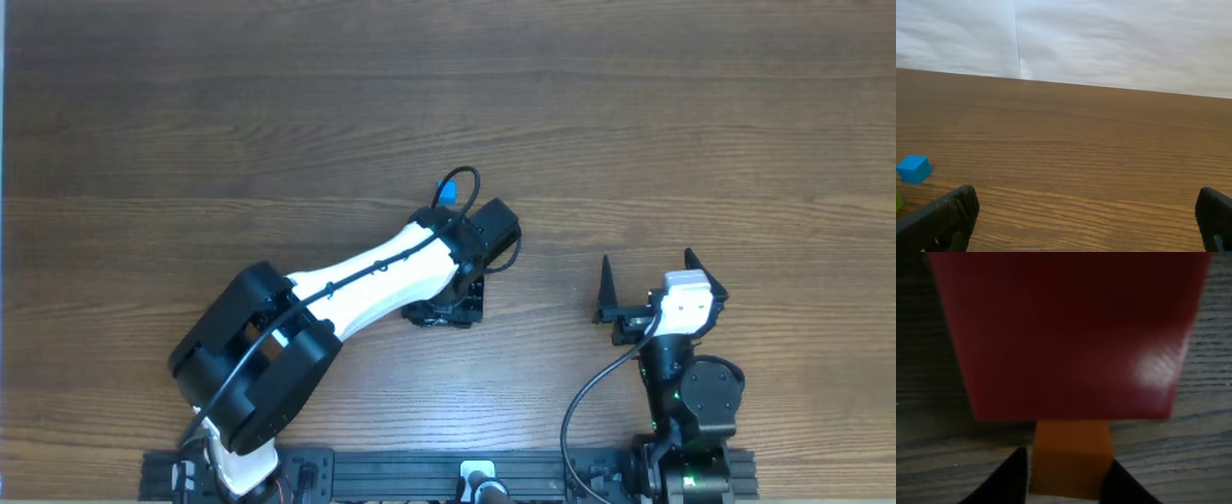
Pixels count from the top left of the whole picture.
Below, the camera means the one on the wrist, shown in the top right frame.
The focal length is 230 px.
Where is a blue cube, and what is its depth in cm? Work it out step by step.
Location: (914, 168)
Endpoints: (914, 155), (914, 183)
Size in the image = 183 − 155 = 28 px
Real size ≈ 3.8 cm
Distance = focal length × real size / size in the image = 230 × 3.8 / 28 = 31.2 cm
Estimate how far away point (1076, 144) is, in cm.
40.9
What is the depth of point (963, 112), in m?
0.476
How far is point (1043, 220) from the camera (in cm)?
27.7
